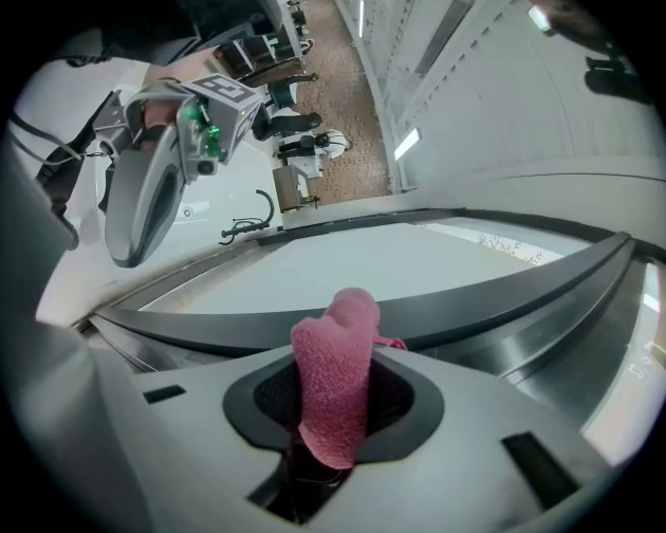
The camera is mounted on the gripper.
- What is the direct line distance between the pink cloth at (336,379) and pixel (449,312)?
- 0.117 m.
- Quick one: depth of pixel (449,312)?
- 0.124 m.
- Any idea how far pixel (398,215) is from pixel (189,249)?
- 1.693 m.
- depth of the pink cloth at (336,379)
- 0.074 m.
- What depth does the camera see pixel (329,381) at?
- 0.074 m.
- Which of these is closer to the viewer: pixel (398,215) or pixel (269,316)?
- Pixel (269,316).
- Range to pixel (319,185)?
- 3.298 m.
